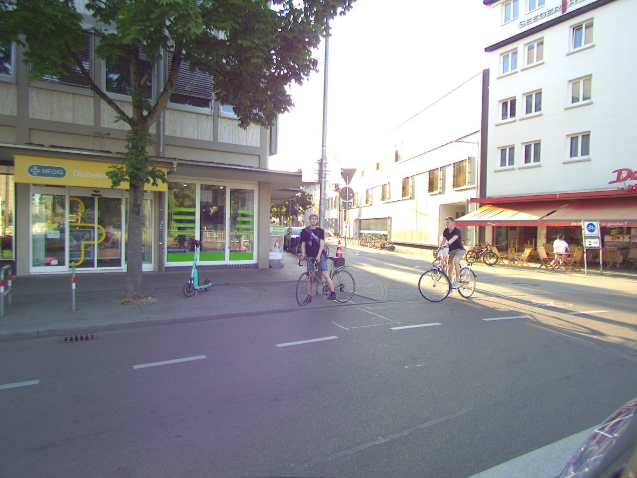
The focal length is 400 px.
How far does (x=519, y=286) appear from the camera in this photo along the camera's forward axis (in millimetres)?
11312

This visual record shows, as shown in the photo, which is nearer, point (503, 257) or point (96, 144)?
point (96, 144)

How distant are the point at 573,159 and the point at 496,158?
4.42 meters

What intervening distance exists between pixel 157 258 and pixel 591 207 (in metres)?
19.7

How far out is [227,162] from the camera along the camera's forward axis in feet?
44.0

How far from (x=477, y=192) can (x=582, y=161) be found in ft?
20.9

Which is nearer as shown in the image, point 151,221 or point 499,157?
point 151,221

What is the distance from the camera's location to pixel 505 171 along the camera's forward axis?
25250 millimetres

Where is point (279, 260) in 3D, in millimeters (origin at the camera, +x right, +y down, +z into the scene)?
(-1702, 892, 16903)

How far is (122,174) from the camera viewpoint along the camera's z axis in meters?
7.15

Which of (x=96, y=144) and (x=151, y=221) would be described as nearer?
(x=96, y=144)

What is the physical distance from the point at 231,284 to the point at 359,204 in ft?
146

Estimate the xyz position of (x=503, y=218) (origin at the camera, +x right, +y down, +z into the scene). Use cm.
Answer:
(972, -107, 2175)

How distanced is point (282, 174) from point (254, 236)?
2665mm

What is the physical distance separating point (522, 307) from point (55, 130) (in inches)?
490

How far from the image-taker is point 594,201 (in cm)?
2055

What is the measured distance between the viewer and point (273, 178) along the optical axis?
44.2ft

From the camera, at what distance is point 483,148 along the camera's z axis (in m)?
26.3

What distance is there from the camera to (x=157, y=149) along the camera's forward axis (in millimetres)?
12071

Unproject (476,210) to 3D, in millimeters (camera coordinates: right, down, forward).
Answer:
(9540, -1671, 24836)

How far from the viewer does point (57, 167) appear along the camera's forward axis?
9.25 m

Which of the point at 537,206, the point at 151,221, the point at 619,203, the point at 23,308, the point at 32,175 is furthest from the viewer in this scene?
the point at 537,206

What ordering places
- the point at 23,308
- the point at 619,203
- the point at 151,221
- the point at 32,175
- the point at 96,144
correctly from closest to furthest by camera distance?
the point at 23,308 < the point at 32,175 < the point at 96,144 < the point at 151,221 < the point at 619,203
